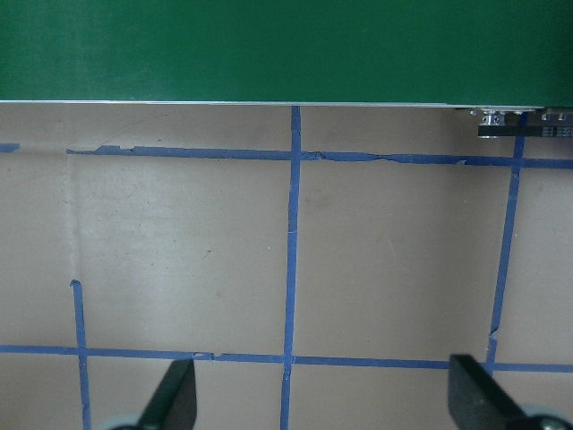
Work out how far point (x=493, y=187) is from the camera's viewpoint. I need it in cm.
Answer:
It's roughly 45.3 centimeters from the lens.
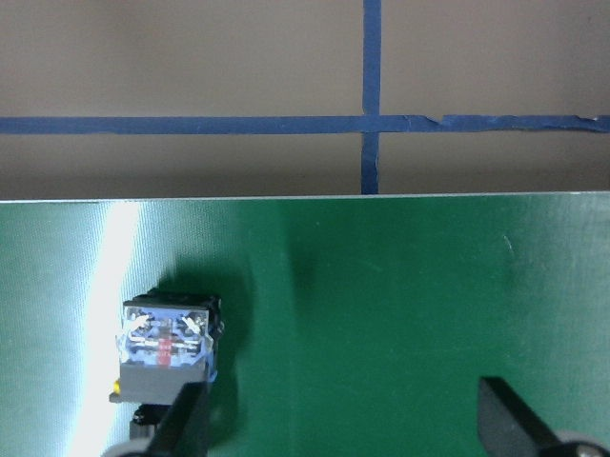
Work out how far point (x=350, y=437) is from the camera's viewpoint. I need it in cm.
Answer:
It's roughly 20.2 centimeters from the lens.
